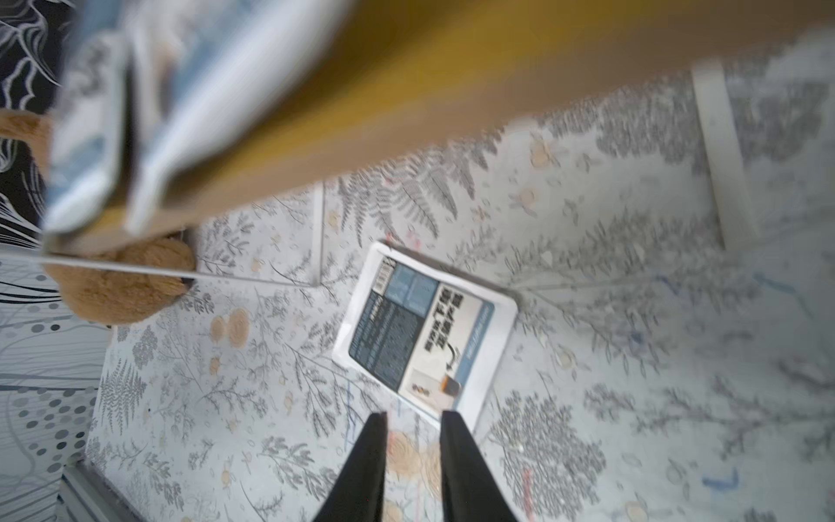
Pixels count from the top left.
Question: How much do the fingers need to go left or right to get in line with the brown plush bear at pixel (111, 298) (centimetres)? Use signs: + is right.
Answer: -33.7

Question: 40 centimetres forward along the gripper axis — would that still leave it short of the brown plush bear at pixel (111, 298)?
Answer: No

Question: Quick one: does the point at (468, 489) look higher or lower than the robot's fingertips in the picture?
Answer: Lower

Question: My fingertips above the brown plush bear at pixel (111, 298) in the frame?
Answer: No

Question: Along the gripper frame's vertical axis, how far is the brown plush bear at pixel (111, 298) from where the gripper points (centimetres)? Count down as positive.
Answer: 9.0

